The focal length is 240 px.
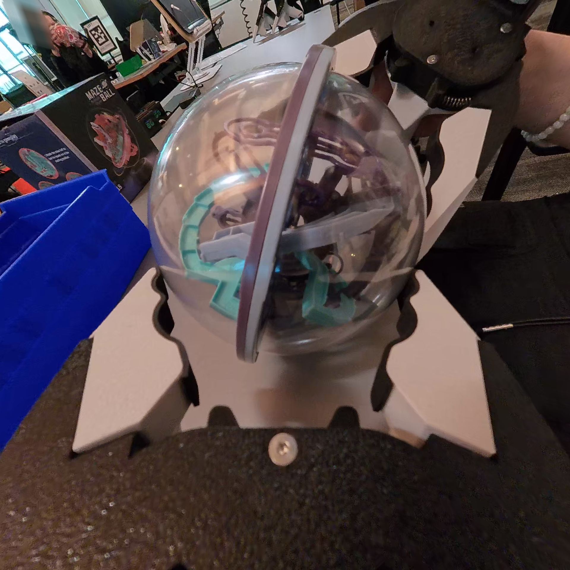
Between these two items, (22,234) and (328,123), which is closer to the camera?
(328,123)

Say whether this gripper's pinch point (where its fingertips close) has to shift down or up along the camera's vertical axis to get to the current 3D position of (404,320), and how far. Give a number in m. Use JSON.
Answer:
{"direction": "down", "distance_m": 0.029}

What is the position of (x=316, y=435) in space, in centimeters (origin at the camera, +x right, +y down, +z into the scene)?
(0.7, 3.3, 5.2)

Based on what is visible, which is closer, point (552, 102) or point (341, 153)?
point (341, 153)

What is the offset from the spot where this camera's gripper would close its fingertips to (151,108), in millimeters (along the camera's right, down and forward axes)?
(-423, -548, 608)

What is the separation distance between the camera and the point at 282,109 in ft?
0.287

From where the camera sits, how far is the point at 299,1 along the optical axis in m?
2.216

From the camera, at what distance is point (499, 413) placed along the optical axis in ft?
0.198

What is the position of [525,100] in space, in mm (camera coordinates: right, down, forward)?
(210, -162, 209)

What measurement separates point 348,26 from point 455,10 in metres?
0.061

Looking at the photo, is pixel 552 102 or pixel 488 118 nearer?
pixel 488 118

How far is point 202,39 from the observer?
3.443ft

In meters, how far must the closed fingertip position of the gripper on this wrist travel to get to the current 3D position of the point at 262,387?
0.098

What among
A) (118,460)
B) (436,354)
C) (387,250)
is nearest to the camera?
(118,460)

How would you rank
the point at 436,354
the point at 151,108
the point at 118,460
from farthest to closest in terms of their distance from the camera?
the point at 151,108
the point at 436,354
the point at 118,460

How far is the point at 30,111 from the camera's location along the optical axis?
1.130 ft

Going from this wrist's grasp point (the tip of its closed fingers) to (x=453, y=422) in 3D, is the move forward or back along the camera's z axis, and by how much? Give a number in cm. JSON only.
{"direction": "back", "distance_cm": 9.4}

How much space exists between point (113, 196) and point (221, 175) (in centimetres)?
28.4

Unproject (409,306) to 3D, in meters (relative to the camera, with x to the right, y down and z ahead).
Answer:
(0.050, 0.009, 0.096)

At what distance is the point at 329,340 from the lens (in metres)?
0.112

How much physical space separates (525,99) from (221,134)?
0.925ft

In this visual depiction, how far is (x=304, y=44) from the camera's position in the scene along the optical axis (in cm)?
84.9

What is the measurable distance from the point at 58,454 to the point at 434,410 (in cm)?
8.8

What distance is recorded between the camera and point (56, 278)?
230 millimetres

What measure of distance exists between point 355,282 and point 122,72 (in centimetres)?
415.8

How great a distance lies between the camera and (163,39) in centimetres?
323.7

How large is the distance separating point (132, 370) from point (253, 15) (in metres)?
6.907
